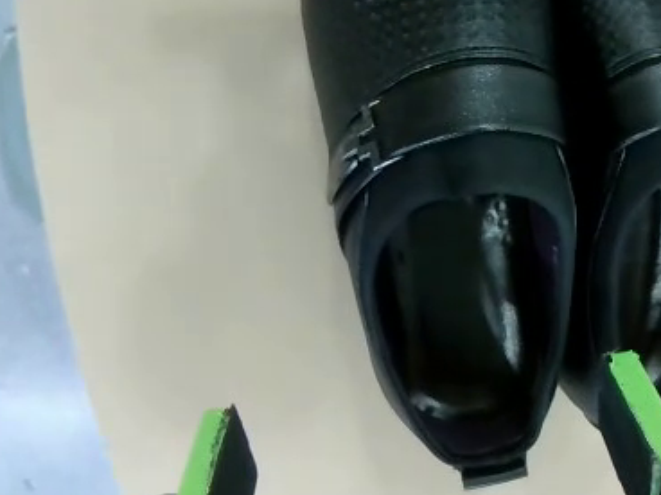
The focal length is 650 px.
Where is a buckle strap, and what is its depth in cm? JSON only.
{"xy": [453, 101], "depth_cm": 18.1}
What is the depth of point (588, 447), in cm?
32.3
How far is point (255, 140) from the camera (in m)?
0.264
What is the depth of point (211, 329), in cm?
28.9
